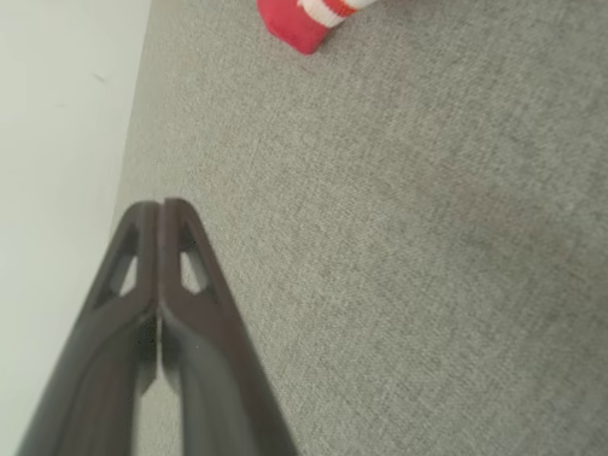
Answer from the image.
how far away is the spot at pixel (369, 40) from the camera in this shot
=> Close to 179 mm.
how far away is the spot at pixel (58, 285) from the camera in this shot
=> Close to 616 mm.
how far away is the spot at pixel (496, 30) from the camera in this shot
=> Close to 144 mm.
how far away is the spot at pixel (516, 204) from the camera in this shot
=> Close to 143 mm.
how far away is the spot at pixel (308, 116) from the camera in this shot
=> Close to 207 mm.
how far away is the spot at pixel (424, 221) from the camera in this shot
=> Close to 166 mm.
